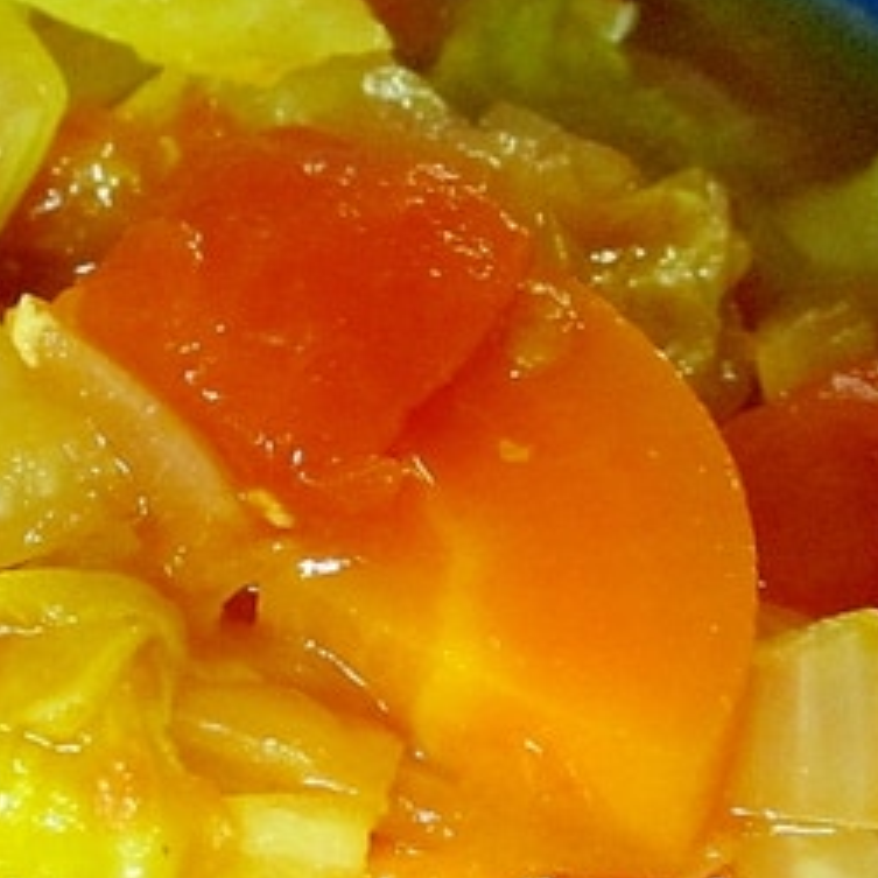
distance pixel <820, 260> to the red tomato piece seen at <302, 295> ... 51 mm
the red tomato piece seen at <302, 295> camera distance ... 235 mm
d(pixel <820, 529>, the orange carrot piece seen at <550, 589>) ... 26 mm
